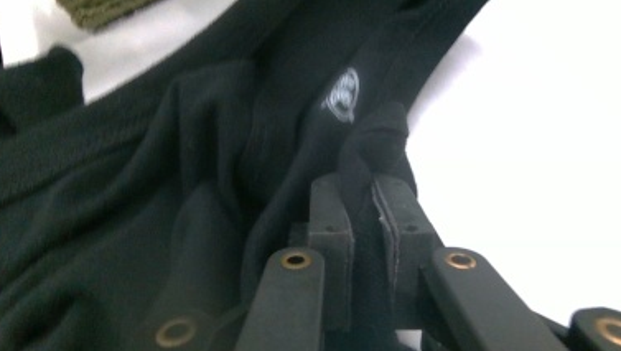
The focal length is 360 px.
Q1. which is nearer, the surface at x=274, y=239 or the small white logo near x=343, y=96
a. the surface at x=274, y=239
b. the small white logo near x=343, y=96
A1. a. the surface at x=274, y=239

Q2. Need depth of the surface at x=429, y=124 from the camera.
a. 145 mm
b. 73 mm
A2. a. 145 mm

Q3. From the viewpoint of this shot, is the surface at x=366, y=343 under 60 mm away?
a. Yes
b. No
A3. b. No

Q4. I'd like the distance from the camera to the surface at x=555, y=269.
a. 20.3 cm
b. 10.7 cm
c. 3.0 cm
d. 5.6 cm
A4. b. 10.7 cm

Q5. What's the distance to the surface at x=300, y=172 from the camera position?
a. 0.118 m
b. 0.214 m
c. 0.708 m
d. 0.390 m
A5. a. 0.118 m

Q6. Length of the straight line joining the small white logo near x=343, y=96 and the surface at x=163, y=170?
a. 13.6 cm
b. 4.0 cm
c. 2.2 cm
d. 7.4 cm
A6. d. 7.4 cm

